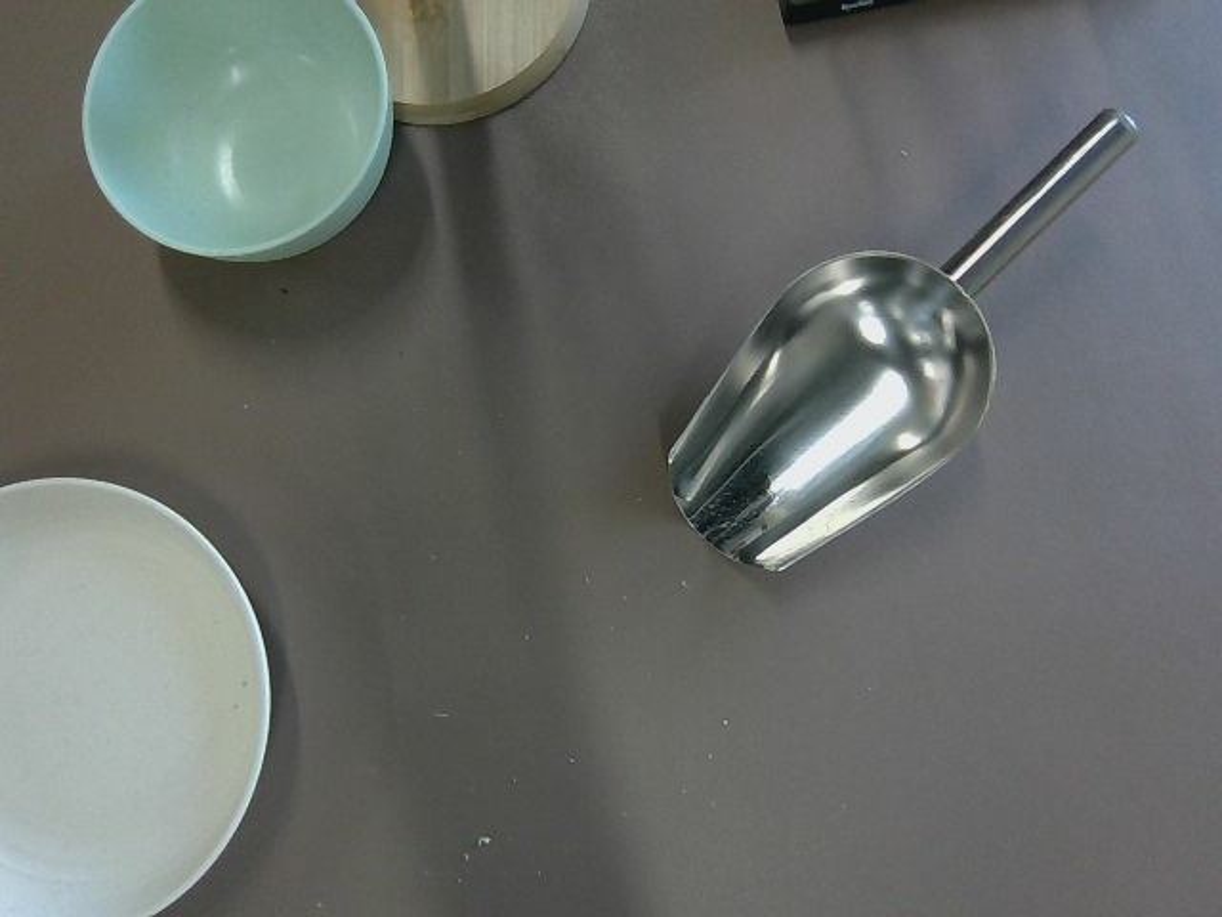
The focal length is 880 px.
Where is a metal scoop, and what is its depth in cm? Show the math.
Pixel: (860, 383)
Edge pixels: (705, 536), (1125, 116)
Span in pixels = √((1125 − 705)² + (536 − 116)²) = 594 px
Real span ≈ 24.0 cm
Distance from the camera = focal length × real span ÷ span in pixels = 880 × 24.0 ÷ 594 = 35.6 cm
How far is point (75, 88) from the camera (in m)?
0.443
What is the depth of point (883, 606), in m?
0.392
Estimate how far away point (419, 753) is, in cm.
39.8
